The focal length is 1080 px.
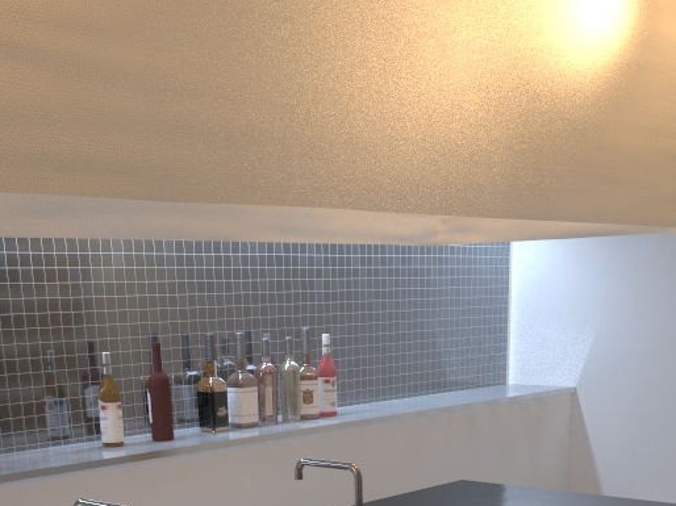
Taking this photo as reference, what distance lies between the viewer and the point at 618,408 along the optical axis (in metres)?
2.98

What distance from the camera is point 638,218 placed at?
134 centimetres

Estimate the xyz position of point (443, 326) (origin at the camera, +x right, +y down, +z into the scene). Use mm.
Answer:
(280, 191, 2985)

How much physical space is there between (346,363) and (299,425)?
0.40 metres

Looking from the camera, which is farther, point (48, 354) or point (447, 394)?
point (447, 394)

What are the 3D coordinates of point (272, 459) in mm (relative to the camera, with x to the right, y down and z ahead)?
(-131, 398, 2196)

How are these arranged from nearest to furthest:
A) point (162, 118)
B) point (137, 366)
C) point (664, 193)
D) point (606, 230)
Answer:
point (162, 118) → point (664, 193) → point (606, 230) → point (137, 366)

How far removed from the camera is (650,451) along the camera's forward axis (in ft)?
9.56

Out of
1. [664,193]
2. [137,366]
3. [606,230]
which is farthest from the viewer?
[137,366]

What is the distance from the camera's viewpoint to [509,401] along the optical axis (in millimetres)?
2828

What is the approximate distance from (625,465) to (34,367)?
1661mm

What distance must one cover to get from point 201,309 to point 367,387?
0.57 metres

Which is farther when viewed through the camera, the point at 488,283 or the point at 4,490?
the point at 488,283

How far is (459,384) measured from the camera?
3.03 metres

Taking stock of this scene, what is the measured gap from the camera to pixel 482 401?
2735 millimetres

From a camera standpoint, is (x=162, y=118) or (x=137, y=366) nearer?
(x=162, y=118)

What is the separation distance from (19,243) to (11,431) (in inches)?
12.9

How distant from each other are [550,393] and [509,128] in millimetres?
1942

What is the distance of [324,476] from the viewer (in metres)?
2.31

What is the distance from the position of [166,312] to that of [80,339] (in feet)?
0.71

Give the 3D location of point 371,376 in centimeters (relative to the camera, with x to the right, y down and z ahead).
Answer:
(8, 29, 276)

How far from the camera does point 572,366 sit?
308cm

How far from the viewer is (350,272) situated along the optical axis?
8.90 feet
